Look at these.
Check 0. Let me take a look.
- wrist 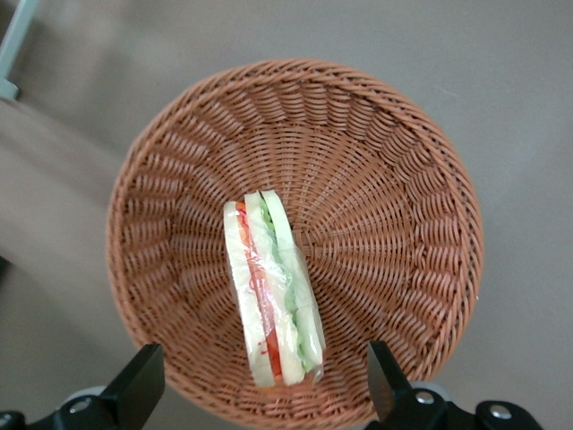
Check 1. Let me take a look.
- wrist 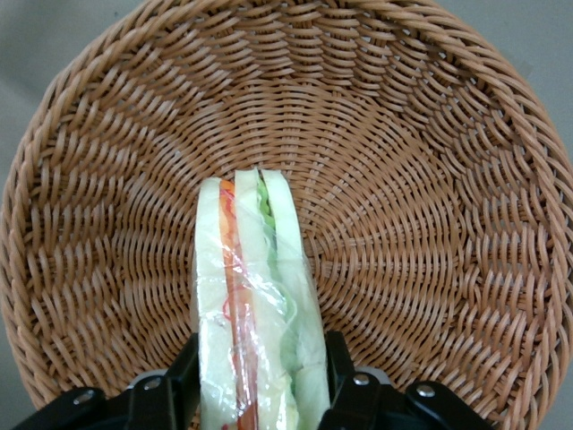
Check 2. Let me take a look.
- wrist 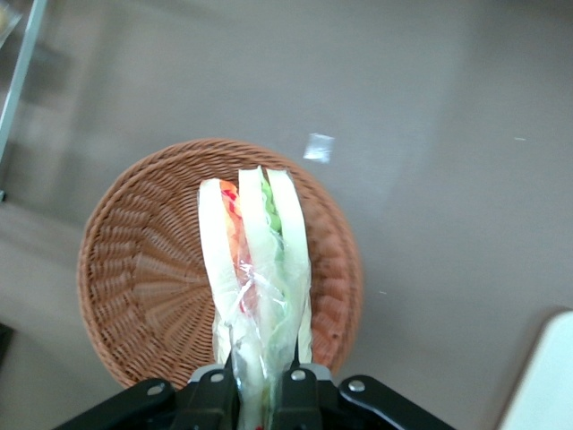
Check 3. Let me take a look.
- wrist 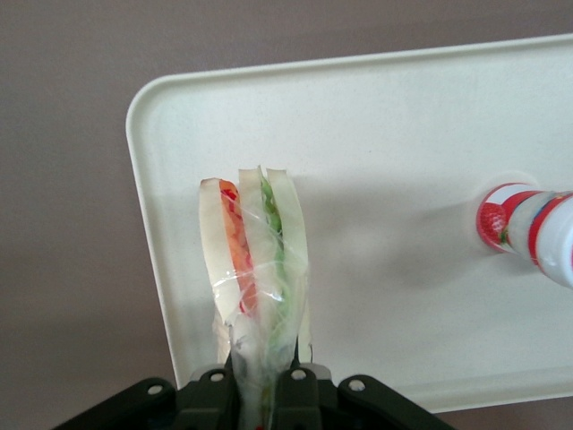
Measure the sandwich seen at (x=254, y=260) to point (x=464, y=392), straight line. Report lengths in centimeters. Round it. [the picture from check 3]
24 centimetres
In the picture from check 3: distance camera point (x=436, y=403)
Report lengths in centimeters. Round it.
28 centimetres
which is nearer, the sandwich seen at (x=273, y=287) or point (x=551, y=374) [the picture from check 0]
the sandwich seen at (x=273, y=287)
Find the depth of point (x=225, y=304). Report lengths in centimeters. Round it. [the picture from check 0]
32 centimetres
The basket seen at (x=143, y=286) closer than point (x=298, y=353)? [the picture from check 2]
nope
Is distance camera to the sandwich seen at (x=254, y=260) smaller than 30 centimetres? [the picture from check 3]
yep
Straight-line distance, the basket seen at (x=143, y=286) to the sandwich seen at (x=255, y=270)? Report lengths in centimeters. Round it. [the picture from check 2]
31 centimetres
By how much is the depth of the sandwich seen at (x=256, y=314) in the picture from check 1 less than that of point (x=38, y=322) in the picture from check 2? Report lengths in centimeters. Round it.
30 centimetres
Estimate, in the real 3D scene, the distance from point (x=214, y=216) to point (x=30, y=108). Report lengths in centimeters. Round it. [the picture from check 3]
17 centimetres
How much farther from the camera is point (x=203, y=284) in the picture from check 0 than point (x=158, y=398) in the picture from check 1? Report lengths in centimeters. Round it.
22 centimetres
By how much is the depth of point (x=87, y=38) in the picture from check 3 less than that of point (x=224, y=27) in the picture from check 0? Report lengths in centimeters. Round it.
9 centimetres
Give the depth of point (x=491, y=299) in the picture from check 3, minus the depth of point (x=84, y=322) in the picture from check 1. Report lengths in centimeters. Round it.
6 centimetres
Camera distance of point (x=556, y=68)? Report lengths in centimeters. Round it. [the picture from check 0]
30 centimetres
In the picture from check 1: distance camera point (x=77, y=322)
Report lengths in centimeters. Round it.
20 centimetres
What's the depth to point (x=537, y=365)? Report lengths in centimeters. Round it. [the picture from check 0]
32 centimetres
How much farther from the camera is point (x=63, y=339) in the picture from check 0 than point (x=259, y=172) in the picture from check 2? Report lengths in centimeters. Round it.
18 centimetres
